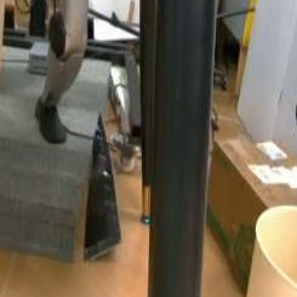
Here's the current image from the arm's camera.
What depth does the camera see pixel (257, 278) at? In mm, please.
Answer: around 745 mm
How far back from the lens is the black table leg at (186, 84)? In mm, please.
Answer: around 309 mm
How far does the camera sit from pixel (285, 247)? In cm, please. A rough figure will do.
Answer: around 85 cm
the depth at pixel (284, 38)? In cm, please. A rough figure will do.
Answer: around 144 cm
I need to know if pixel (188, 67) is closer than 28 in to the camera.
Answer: yes
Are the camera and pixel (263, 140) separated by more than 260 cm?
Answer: no
